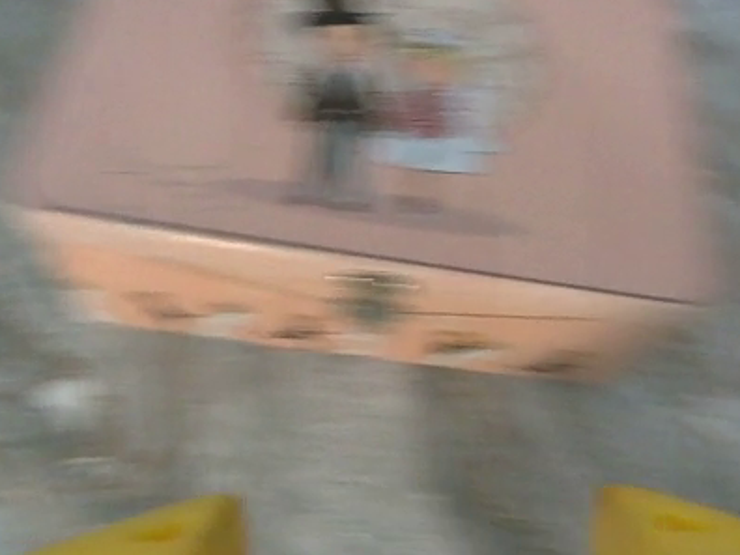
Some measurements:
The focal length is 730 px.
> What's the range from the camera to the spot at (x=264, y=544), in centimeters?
27.5 cm
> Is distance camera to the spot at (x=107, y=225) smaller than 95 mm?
no
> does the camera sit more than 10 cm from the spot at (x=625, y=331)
yes
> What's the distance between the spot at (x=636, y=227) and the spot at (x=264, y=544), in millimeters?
179 mm
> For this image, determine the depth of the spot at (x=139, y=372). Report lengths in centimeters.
29.9 cm
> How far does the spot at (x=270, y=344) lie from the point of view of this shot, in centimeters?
31.1 cm
